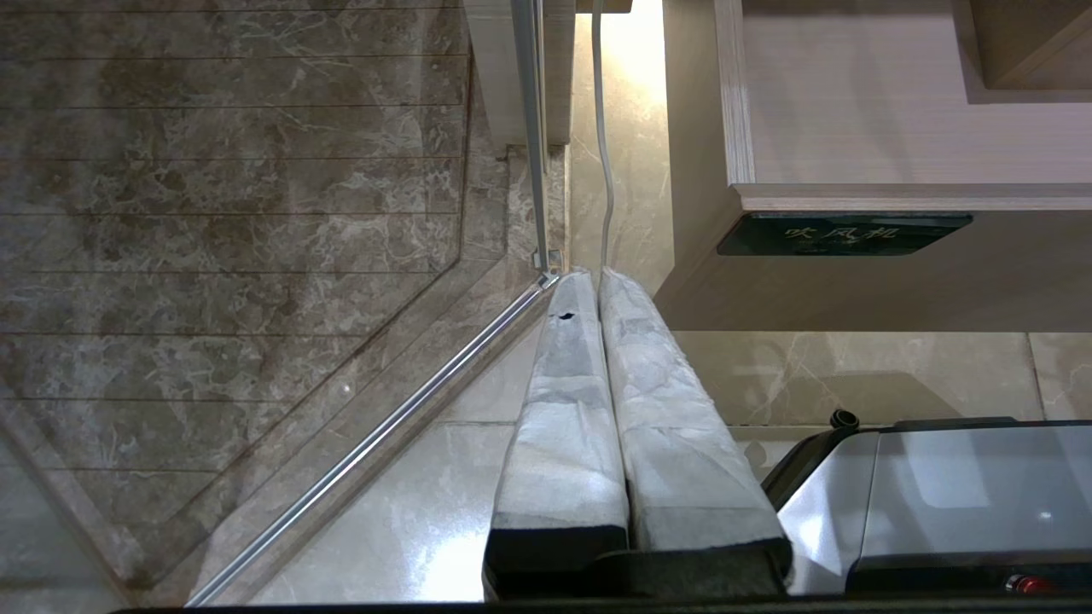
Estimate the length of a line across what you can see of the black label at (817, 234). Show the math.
Physical span ≈ 10.3 cm
Opposite edges: (725, 234), (949, 234)
Span in pixels = 949 − 725 = 224 px
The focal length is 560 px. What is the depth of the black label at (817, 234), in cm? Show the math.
Depth = focal length × physical span ÷ span in pixels = 560 × 10.3 ÷ 224 = 25.8 cm
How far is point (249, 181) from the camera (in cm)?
68.8
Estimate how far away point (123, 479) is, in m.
0.60
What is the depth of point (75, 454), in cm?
61.1
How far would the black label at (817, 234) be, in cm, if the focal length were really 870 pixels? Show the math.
Depth = focal length × physical span ÷ span in pixels = 870 × 10.3 ÷ 224 = 40.0 cm
